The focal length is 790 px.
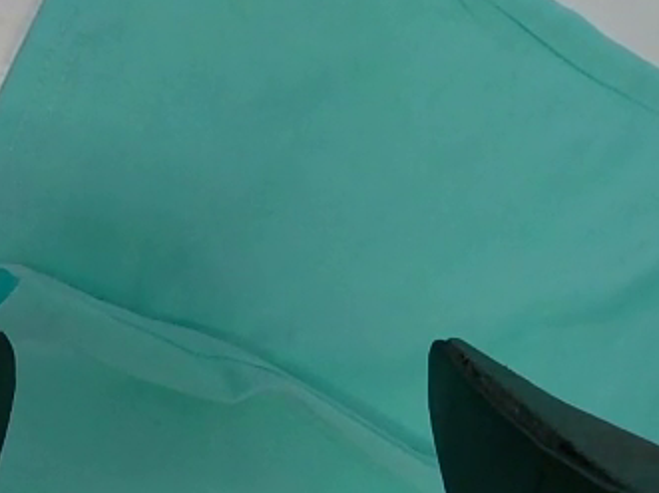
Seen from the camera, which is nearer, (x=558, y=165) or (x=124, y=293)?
(x=124, y=293)

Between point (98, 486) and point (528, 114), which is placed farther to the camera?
point (528, 114)

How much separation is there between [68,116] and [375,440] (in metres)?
0.159

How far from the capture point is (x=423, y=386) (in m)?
0.301

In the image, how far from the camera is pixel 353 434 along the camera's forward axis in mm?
290

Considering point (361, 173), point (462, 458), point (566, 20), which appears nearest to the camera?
point (462, 458)

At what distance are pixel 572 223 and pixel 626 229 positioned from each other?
0.089 feet

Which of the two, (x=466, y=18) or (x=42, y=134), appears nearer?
(x=42, y=134)

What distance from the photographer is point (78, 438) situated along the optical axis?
25.2 centimetres

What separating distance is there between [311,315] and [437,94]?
0.094 meters

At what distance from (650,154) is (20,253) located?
251 mm

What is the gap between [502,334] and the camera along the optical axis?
314 millimetres

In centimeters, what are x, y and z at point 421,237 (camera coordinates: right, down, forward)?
(3.3, -0.4, 29.8)

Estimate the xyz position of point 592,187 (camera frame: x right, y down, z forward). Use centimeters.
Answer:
(10.4, -2.4, 32.7)

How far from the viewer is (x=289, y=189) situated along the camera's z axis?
0.276 m

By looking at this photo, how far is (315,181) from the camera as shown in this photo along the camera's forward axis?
280 millimetres

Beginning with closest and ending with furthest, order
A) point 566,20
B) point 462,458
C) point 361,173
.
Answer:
point 462,458, point 361,173, point 566,20

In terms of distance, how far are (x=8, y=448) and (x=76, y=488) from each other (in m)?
0.026

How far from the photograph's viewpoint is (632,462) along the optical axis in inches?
3.54

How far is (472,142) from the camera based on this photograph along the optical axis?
0.304 meters

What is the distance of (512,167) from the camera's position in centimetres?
31.2

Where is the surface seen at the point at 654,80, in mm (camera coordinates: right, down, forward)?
(132, -68, 337)

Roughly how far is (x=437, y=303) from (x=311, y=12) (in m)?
0.115
